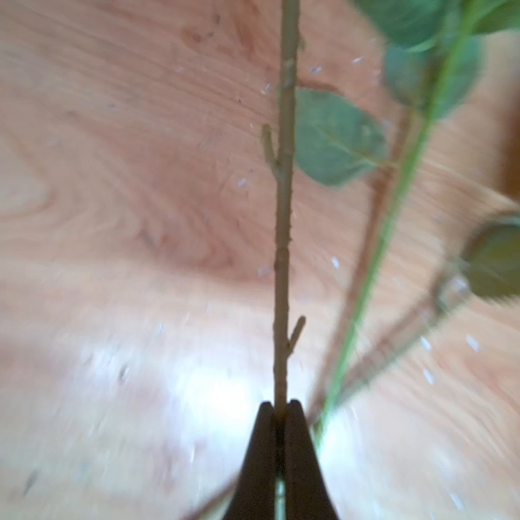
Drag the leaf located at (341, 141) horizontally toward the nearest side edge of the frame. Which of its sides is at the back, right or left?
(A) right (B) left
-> B
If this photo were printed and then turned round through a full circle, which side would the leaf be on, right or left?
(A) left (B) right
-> B
